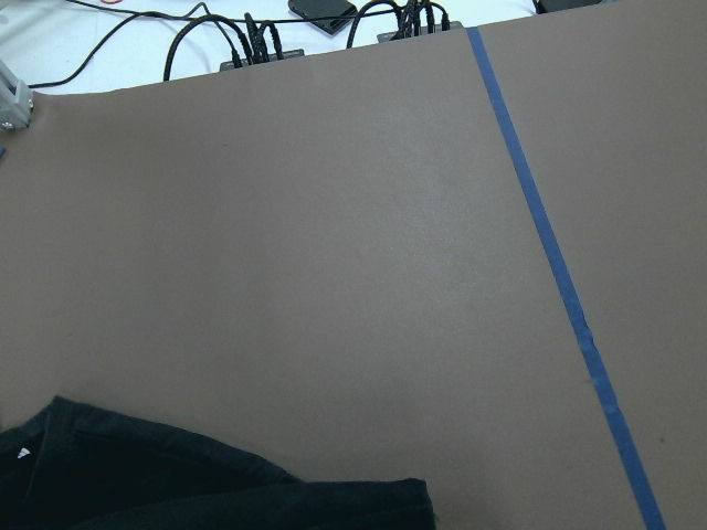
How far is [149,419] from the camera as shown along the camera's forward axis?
31.2 cm

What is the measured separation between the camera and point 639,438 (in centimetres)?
28.7

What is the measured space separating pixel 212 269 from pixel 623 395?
27.1 centimetres

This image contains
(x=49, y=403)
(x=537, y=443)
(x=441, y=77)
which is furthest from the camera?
(x=441, y=77)

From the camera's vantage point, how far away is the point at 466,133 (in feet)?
1.276

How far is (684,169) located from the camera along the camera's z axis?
14.25 inches

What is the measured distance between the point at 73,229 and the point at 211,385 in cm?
16.6

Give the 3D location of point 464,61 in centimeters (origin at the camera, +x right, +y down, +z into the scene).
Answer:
(9.0, -16.7, 42.1)

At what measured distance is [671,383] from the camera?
29.9cm

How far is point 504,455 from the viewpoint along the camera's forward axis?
11.35 inches

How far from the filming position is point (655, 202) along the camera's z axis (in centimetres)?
35.2

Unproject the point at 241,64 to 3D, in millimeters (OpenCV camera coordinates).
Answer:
(-118, -208, 533)

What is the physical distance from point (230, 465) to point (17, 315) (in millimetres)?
187

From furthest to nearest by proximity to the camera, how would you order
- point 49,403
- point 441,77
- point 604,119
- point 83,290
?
1. point 441,77
2. point 604,119
3. point 83,290
4. point 49,403

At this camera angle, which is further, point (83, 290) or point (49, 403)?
point (83, 290)

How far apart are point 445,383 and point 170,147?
275 mm

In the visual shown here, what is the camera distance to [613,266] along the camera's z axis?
0.334 meters

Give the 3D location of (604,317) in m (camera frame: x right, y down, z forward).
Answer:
(0.156, 0.034, 0.319)

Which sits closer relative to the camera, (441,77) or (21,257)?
(21,257)

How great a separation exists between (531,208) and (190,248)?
0.793ft

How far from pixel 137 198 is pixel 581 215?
12.64 inches

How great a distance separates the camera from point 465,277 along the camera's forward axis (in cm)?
33.7

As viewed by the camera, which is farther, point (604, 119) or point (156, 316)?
point (604, 119)
